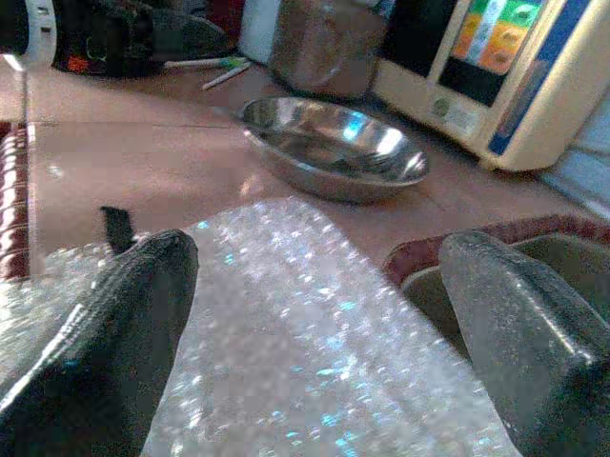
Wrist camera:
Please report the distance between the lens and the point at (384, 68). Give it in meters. 0.483 m
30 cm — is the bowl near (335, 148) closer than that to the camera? no
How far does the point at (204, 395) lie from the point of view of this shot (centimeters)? 11.9 cm
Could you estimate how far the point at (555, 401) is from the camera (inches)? 2.5 in
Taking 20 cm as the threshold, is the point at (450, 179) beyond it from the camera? yes
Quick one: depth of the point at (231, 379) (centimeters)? 12.5 cm
